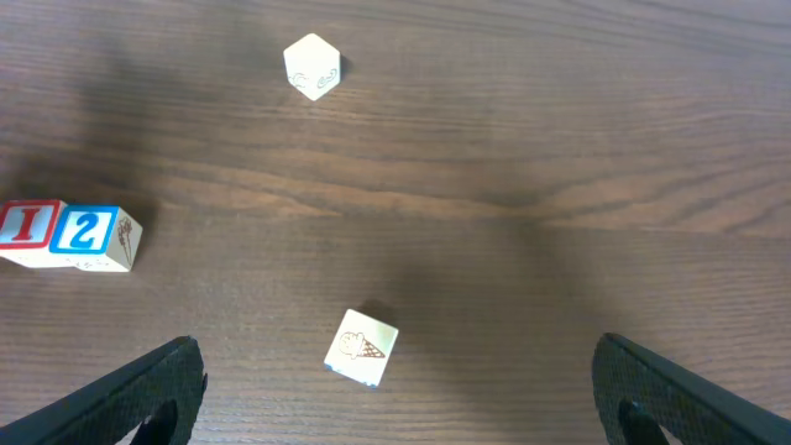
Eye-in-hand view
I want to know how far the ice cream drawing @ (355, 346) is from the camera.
That's 21 cm.

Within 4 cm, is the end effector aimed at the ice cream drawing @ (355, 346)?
no

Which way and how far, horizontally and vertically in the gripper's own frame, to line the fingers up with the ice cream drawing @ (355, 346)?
Shift 2 cm left and 7 cm down.

